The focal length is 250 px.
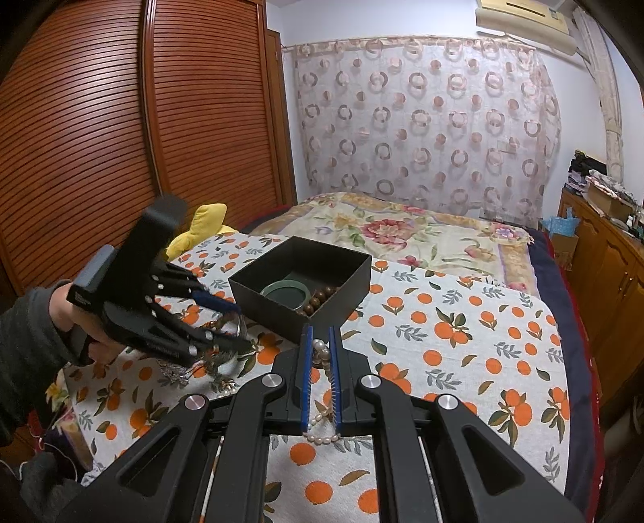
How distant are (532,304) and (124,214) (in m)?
1.139

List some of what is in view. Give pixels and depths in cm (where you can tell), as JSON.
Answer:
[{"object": "orange-print cloth", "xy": [462, 342], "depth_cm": 24.1}, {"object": "long white pearl necklace", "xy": [322, 431]}]

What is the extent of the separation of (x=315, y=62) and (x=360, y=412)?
2488 millimetres

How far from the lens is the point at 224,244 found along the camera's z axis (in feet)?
1.653

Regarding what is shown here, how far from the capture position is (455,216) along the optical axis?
1232 millimetres

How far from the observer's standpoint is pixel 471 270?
2.685ft

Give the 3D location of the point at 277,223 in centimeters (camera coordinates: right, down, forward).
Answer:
(-21.1, -23.3, 117.5)

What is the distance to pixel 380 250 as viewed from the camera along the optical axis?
97.6cm

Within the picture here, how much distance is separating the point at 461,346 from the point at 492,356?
0.133 ft

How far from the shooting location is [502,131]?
4.226ft

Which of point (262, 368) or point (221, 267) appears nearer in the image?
point (262, 368)

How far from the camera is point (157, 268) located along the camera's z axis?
0.708ft

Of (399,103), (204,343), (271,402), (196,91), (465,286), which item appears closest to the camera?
(271,402)

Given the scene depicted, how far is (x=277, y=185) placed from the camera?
1.390m

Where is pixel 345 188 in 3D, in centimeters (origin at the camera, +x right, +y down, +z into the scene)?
(23.0, -77.6, 223.2)

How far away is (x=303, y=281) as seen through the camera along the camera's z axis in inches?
14.43

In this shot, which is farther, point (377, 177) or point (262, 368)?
point (377, 177)

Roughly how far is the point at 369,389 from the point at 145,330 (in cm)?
16.1
